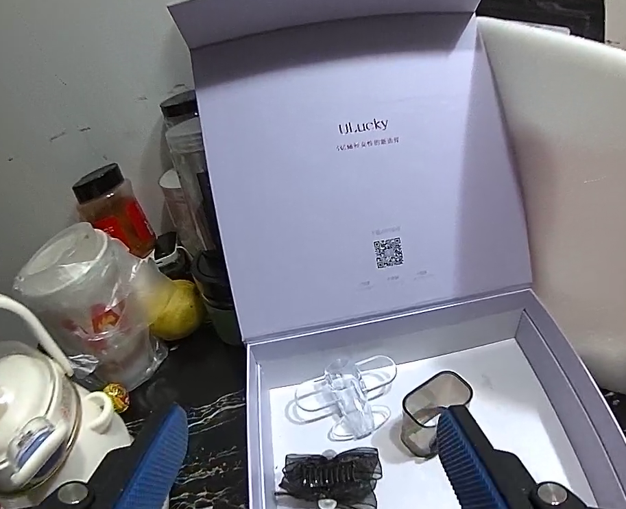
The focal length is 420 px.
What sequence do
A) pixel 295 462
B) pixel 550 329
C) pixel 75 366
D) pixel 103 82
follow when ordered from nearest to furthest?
pixel 295 462, pixel 550 329, pixel 75 366, pixel 103 82

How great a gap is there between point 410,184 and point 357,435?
0.179m

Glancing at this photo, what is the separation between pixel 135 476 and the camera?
0.074 metres

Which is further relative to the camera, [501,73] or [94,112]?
[94,112]

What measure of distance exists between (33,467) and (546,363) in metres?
0.327

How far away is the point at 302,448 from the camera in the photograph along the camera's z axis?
0.897ft

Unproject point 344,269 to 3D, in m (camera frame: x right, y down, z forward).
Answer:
(0.022, 0.010, 0.288)

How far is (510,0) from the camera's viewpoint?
0.924 ft

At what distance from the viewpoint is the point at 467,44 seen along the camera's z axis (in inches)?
11.01

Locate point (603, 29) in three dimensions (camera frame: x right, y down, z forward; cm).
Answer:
(22.4, -18.2, 23.6)

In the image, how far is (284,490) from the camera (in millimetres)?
246

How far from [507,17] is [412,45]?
10.4cm

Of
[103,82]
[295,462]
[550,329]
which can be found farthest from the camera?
[103,82]

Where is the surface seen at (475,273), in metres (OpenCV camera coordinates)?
(0.118, 0.012, 0.290)

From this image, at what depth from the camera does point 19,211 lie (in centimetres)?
42.4

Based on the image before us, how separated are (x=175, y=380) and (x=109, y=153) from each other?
267mm

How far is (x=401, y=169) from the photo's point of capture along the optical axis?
284 mm

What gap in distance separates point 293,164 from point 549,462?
0.272m

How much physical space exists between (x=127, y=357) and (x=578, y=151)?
384 millimetres

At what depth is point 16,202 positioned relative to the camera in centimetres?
41.8

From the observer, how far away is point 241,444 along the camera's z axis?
0.942ft

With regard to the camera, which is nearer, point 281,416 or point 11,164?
point 281,416
